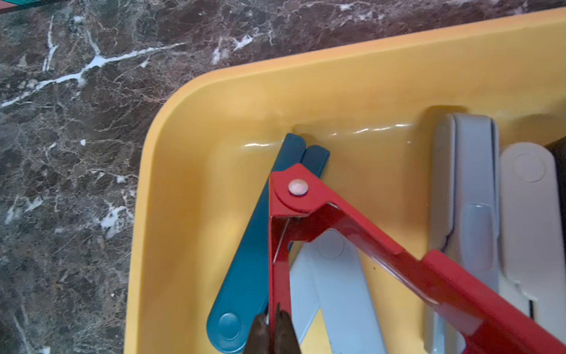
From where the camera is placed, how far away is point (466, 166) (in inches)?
6.41

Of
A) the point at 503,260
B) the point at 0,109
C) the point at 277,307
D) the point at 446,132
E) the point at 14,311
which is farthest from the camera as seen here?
the point at 0,109

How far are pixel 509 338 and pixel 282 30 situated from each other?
0.804 ft

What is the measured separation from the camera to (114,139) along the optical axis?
0.800 ft

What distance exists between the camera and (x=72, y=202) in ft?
0.773

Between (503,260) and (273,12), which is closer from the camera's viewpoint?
(503,260)

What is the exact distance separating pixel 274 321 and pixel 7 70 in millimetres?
408

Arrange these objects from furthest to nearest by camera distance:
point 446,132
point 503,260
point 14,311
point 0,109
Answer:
point 0,109, point 14,311, point 446,132, point 503,260

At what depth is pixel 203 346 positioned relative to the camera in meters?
0.186

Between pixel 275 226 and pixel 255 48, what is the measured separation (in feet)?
0.611

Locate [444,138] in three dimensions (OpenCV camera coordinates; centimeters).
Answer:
(10.4, -2.4, 17.6)

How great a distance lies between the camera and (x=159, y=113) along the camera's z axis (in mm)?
156

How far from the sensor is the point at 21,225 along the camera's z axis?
0.238 meters

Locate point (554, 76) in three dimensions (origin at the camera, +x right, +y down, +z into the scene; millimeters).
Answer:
(164, -57, 169)

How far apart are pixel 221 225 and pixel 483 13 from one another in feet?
0.864

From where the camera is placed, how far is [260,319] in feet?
0.278

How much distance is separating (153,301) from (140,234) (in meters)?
0.036

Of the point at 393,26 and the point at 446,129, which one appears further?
the point at 393,26

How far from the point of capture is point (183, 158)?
177 millimetres

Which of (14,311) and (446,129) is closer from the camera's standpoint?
(446,129)

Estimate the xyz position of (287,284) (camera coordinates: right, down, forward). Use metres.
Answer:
(0.001, 0.038, 0.101)

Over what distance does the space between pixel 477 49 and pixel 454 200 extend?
7.8cm

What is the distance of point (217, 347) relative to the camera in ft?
0.538
